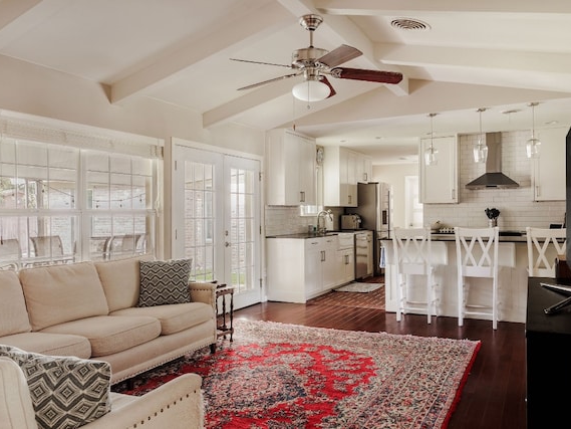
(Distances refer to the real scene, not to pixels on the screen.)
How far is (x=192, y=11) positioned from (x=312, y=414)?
294cm

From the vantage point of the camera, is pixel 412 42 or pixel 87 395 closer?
pixel 87 395

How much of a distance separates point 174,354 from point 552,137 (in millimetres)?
6048

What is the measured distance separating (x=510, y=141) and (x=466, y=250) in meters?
2.82

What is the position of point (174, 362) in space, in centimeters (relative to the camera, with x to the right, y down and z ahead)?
(-92, 122, 408)

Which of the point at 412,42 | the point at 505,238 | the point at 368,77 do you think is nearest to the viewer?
the point at 368,77

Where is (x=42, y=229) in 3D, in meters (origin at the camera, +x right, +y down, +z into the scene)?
(-1.98, 0.12, 4.02)

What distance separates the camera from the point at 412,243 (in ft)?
19.8

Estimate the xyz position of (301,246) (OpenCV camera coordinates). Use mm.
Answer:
(223, 446, 6802)

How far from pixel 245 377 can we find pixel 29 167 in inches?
93.1

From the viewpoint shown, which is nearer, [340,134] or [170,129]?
[170,129]

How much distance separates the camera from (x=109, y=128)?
455 cm

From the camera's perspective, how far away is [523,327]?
514cm

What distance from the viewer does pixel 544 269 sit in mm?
4973

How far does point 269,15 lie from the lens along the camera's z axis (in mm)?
3779

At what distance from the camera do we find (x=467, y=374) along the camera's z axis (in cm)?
368

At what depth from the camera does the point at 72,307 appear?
3629 millimetres

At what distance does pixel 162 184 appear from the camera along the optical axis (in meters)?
5.17

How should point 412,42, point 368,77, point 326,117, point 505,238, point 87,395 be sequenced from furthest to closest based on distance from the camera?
1. point 326,117
2. point 505,238
3. point 412,42
4. point 368,77
5. point 87,395

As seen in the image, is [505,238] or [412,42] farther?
[505,238]

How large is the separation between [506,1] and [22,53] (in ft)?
11.5

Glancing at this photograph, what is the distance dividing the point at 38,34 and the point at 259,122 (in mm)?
3324

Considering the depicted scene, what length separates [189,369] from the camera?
3.87m
